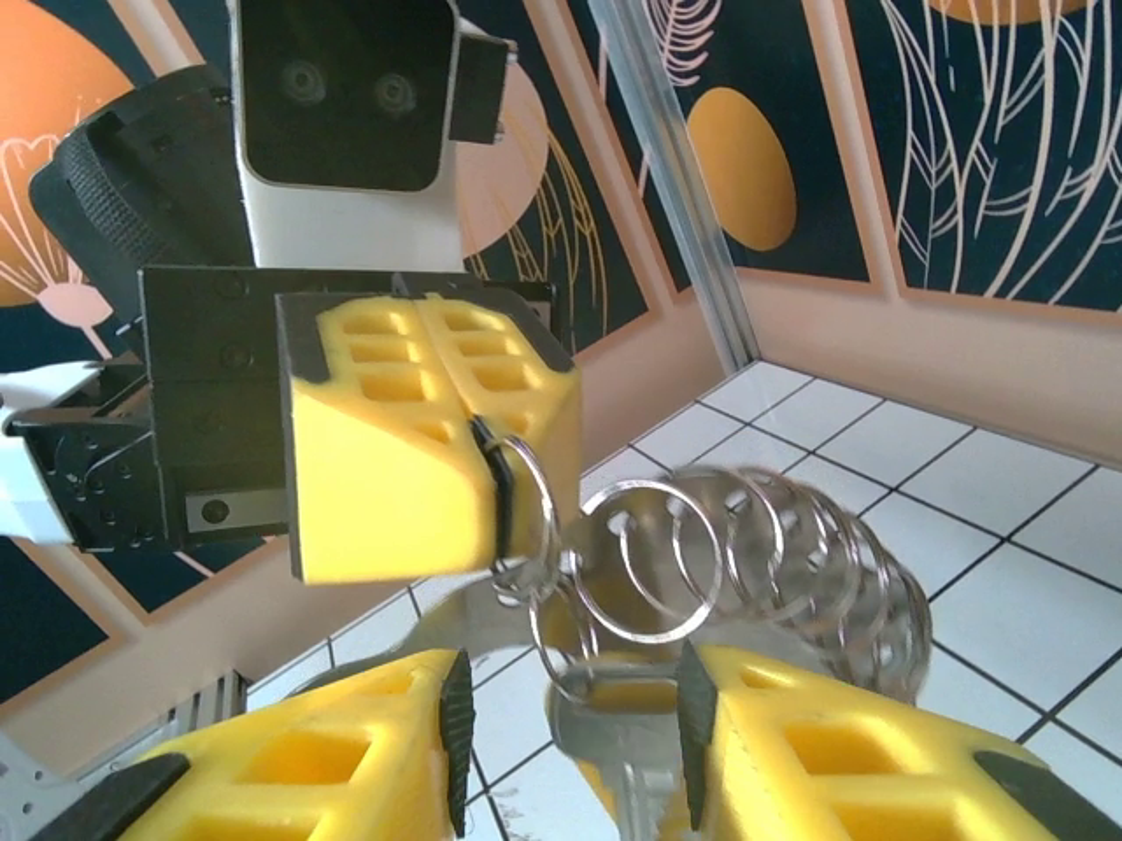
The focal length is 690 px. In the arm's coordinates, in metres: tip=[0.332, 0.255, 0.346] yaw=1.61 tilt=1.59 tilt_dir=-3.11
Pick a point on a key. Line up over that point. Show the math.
Key: pixel (642, 771)
Where the gripper would land: (600, 727)
Gap right in the picture: about 0.002 m
Gap up in the picture: about 0.000 m
Picture right, in the arm's axes = (cos(yaw), sin(yaw)) = (cos(1.61), sin(1.61)) = (-0.039, 0.999)
Picture up, in the arm's axes = (-sin(yaw), cos(yaw)) = (-0.999, -0.039)
Move = gap right * picture right + gap up * picture up = 0.002 * (-0.039, 0.999) + 0.000 * (-0.999, -0.039) = (0.000, 0.002) m
New position = tip + move = (0.332, 0.255) + (0.000, 0.002) = (0.332, 0.257) m
Length of the move = sqrt(0.000^2 + 0.002^2) = 0.002 m
Lined up before the move (within 0.02 m)? 0.002 < 0.02, so yes
